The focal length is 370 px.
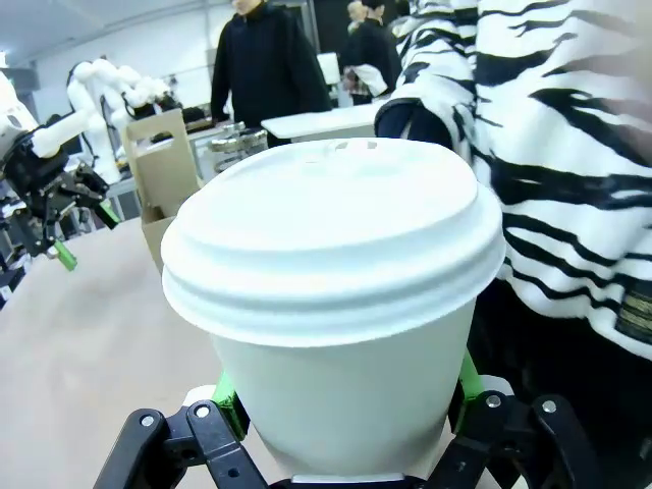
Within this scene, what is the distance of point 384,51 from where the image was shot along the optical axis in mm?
2561

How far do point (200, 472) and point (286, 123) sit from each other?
5.535 feet

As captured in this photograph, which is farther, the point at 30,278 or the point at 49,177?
the point at 30,278

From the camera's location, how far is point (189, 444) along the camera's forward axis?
90 millimetres

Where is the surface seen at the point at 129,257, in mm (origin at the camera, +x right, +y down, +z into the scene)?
(-350, 8, 598)

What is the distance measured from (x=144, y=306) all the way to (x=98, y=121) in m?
1.803

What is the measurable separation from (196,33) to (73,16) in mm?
2173

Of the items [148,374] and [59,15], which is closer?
[148,374]

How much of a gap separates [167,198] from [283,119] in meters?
1.475

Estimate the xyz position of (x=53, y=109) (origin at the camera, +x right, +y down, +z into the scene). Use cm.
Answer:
(-450.1, -236.1, 458.9)

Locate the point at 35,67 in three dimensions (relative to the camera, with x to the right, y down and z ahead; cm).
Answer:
(-483.5, -307.0, 417.3)

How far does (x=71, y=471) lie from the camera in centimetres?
22.6

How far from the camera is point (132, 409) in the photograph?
295 mm

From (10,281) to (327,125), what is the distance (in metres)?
1.961

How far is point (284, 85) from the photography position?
6.239 ft

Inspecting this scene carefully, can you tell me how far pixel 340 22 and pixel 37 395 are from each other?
6727 mm

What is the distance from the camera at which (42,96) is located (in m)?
4.411

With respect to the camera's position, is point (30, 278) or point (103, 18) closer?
point (30, 278)

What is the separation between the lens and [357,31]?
8.162ft

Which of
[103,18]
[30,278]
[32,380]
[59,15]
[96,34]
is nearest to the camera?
[32,380]

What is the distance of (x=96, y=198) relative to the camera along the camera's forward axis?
43.2 cm

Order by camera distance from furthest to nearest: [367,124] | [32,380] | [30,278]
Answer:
[367,124], [30,278], [32,380]

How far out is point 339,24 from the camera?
5.582m
